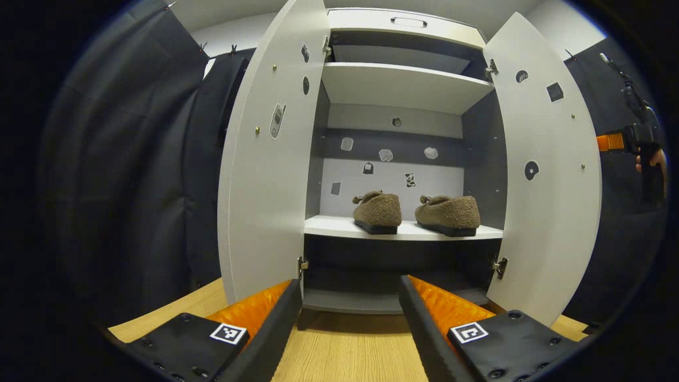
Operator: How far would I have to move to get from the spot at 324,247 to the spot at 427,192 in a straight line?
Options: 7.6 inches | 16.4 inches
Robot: 16.4 inches
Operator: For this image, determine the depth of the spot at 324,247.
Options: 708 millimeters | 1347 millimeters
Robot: 708 millimeters
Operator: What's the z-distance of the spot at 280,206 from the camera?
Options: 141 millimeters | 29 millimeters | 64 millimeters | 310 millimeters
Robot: 310 millimeters
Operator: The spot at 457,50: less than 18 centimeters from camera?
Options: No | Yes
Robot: No
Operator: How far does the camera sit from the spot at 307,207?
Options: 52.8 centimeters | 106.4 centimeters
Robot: 52.8 centimeters
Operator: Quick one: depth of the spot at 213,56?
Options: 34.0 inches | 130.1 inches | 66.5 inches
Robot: 34.0 inches
